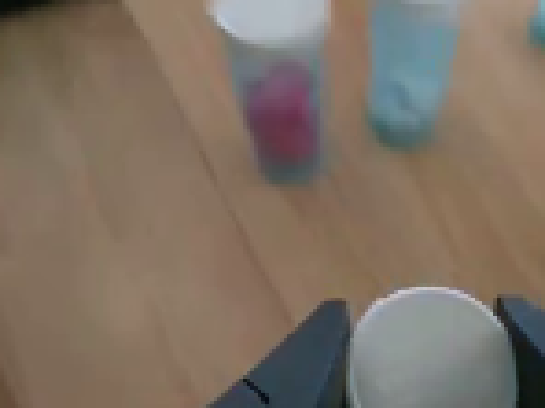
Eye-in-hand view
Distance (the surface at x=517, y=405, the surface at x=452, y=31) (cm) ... 10.3
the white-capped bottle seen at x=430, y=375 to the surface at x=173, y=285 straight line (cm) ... 25.8
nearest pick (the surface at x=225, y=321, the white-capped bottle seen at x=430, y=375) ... white-capped bottle seen at x=430, y=375
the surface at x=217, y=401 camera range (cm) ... 6.9
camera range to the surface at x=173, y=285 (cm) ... 33.5
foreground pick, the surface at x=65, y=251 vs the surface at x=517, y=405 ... surface at x=517, y=405
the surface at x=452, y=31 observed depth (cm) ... 15.4
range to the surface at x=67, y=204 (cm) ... 36.7
